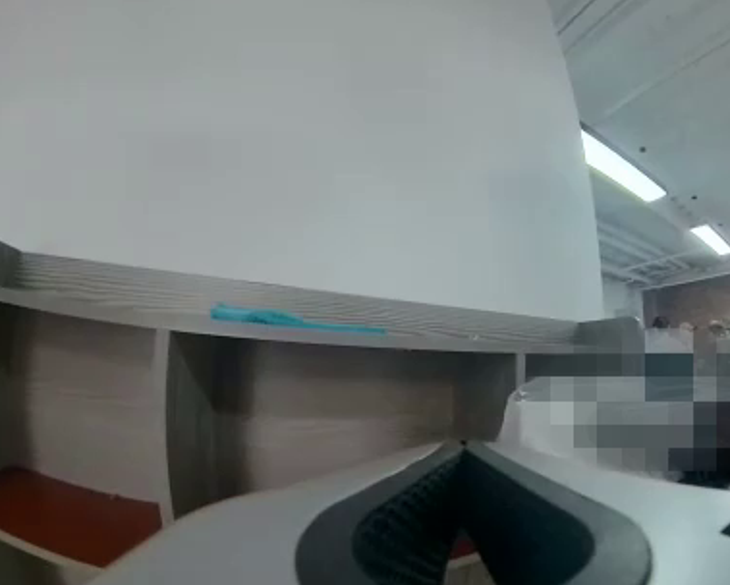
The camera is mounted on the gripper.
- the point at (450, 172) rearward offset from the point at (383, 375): 75 mm.
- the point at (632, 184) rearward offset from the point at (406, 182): 937 mm.
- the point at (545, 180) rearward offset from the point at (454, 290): 81 mm.
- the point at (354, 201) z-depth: 399 mm.
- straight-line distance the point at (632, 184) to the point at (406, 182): 2030 mm.
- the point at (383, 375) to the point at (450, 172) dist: 330 mm.
